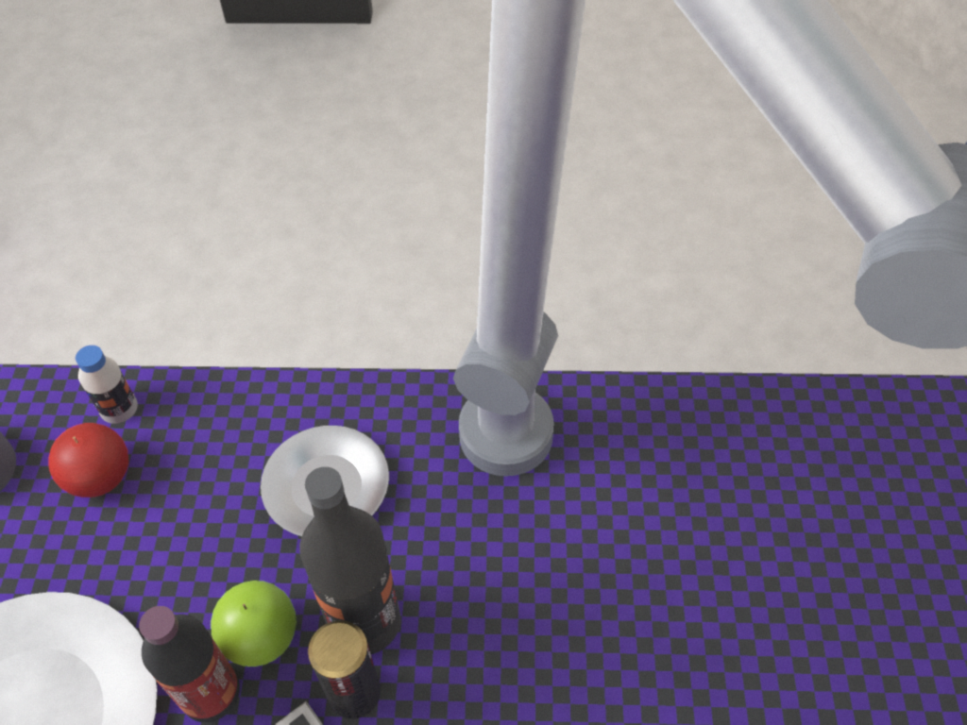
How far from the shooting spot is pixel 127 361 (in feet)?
7.526

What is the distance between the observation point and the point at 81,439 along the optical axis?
110.2 centimetres

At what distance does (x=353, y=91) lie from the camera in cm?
282.8

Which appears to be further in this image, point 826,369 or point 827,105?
point 826,369

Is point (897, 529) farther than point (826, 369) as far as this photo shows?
No

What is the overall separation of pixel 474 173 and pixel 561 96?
1921 millimetres

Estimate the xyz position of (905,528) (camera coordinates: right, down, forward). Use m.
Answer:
(0.466, 0.183, 1.110)

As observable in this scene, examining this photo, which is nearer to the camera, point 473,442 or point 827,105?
point 827,105

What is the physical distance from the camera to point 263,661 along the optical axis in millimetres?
995

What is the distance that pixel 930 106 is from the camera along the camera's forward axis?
2754 mm

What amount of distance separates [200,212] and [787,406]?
5.880 feet

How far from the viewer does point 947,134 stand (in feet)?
8.818

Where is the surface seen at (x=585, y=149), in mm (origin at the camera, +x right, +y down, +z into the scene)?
(271, -568, 2675)

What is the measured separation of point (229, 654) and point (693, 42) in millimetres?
2451

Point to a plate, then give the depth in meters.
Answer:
(315, 452), 1.170 meters

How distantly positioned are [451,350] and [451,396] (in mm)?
1079

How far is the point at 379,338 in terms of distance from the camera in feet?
7.613

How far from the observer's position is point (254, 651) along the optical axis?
38.64 inches
